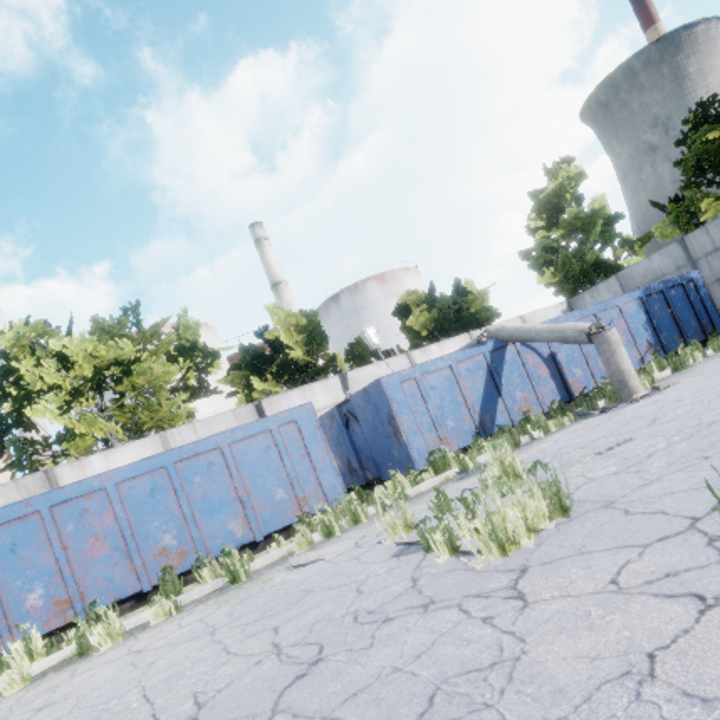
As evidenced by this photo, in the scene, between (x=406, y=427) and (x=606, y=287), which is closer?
(x=406, y=427)

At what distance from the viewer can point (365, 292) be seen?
2243 inches

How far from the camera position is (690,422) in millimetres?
5911

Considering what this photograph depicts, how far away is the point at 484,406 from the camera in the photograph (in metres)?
12.2

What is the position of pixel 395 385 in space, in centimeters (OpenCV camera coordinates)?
(75, 57, 1138)

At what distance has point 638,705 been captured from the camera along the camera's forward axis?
164 cm

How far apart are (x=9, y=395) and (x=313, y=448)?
13172mm

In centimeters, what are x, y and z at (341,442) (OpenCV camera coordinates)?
(-48, 219, 1393)

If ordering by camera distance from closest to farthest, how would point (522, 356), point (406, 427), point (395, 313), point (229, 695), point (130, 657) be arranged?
point (229, 695) < point (130, 657) < point (406, 427) < point (522, 356) < point (395, 313)

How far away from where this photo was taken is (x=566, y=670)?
6.56 feet

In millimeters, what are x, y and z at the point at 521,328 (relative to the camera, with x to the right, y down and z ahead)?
(3636, -675, 12186)

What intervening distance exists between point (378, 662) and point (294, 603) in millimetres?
2228

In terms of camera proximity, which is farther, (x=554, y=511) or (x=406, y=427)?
(x=406, y=427)

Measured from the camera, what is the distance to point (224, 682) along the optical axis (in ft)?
11.2

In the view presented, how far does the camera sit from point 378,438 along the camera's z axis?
12.1m

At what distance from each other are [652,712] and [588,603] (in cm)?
93

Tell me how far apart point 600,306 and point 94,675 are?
1384 centimetres

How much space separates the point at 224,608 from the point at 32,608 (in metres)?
4.19

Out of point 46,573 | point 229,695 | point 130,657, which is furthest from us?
point 46,573

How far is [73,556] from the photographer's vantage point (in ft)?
27.4

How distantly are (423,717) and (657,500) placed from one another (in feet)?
8.00

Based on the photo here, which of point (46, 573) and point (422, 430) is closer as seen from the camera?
point (46, 573)

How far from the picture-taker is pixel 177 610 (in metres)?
6.67
